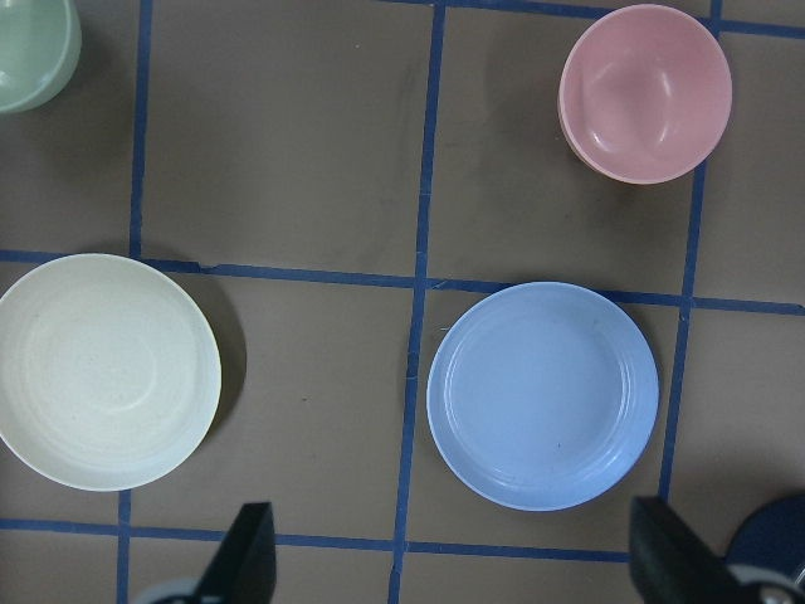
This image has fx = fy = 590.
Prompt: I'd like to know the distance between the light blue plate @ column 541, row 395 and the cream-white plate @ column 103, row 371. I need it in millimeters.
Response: 382 mm

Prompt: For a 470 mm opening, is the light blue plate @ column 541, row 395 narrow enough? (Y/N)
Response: Y

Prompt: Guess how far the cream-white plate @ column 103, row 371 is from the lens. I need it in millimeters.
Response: 503 mm

